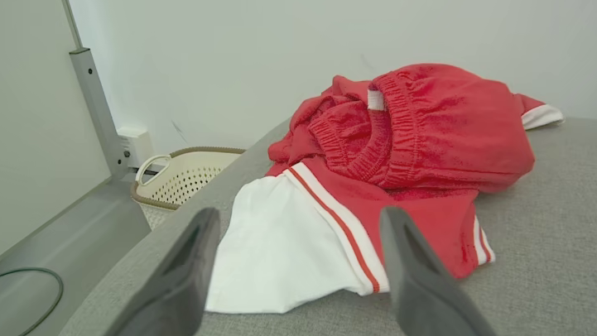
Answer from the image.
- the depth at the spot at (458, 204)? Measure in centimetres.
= 25.1
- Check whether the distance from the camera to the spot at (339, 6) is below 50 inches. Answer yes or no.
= yes
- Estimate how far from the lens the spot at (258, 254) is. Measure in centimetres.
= 28.0
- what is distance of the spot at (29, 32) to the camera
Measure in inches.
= 29.4
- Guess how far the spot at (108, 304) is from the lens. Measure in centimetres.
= 26.9
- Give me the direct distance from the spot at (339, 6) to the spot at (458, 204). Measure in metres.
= 0.518
